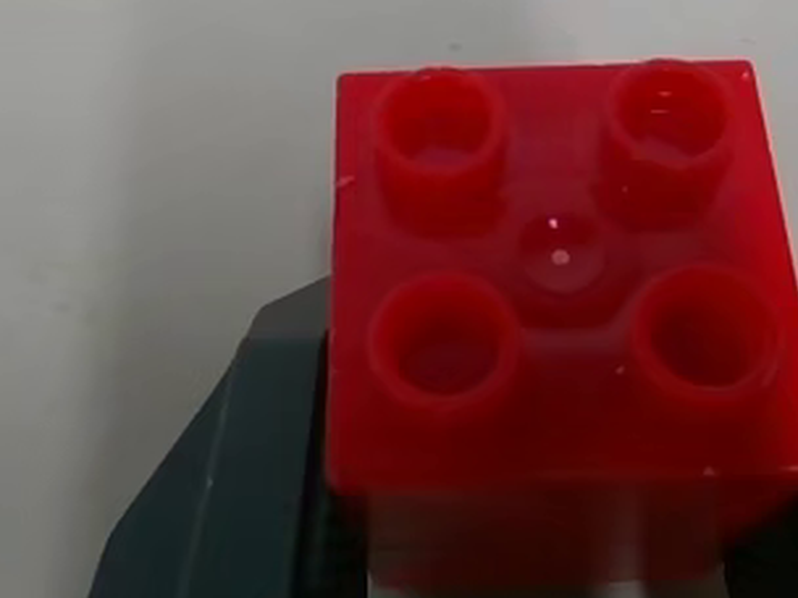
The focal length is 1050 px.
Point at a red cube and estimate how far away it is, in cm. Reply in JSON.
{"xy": [573, 397], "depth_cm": 6.5}
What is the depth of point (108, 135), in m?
0.117
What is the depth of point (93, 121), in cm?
11.8
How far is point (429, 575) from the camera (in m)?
0.080
